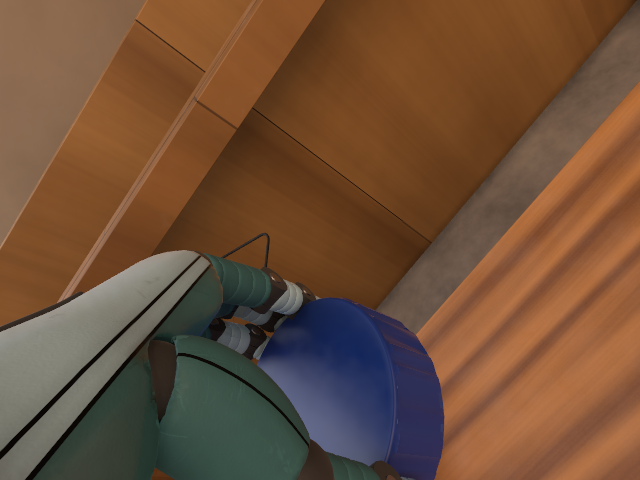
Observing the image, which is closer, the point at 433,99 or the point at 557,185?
the point at 557,185

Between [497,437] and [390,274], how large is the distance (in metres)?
1.169

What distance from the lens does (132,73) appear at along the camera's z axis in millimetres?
896

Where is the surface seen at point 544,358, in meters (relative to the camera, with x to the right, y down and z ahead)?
(0.220, 0.116, 0.386)

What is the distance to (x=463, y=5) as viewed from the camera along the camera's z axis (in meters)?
1.124

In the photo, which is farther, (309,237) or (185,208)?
(309,237)

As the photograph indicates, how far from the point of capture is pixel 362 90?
3.710 ft

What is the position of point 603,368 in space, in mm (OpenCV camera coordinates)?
(251, 114, 350)

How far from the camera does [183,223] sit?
3.664 feet

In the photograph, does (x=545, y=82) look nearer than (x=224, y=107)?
No

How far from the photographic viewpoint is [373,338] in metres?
0.131

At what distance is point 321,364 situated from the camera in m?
0.144

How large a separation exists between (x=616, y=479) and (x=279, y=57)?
81.8cm

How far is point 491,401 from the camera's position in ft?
1.326

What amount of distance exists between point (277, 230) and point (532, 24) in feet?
3.393

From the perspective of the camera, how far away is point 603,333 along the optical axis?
1.182 feet

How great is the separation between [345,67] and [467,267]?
79.5 cm

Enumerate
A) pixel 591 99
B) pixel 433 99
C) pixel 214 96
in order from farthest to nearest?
1. pixel 591 99
2. pixel 433 99
3. pixel 214 96

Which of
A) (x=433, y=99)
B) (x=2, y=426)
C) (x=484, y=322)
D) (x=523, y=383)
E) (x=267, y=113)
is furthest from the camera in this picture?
(x=433, y=99)

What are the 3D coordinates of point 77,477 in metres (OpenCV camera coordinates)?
(-0.032, 0.031, 0.052)

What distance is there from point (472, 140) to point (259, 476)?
1.467 metres

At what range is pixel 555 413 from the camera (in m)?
0.361

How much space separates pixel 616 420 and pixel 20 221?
117.2 cm
